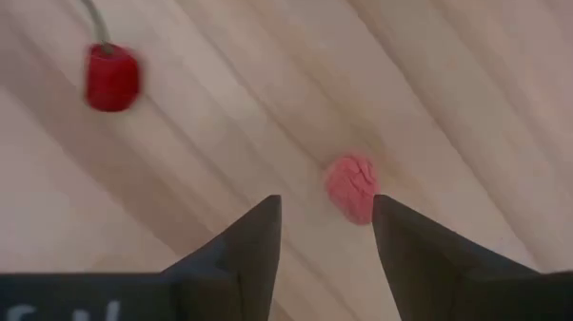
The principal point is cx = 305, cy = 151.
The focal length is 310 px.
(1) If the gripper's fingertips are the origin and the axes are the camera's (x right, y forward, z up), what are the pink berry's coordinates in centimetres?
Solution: (1.3, 3.3, 0.2)
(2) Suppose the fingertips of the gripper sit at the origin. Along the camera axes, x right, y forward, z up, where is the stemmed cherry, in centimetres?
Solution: (-9.1, 2.1, 5.0)
